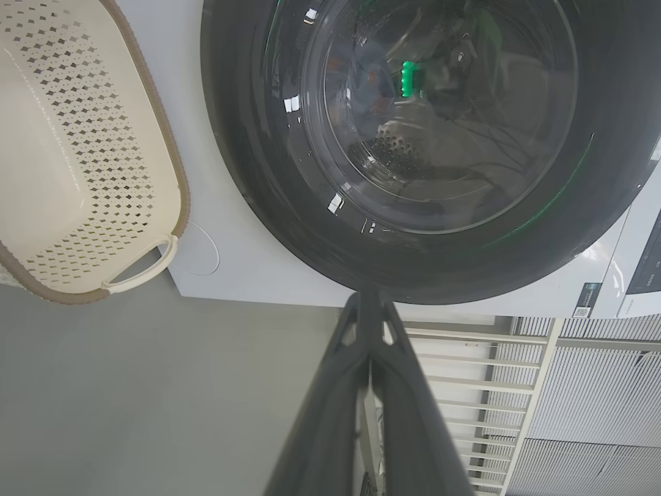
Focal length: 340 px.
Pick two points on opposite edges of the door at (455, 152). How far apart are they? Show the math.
Real size ≈ 43.6 cm
Edges: (221, 152), (653, 152)
Size in pixels = 653 - 221 = 432 px
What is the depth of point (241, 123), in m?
0.363
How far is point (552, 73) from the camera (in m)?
0.328
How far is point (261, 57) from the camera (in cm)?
33.3
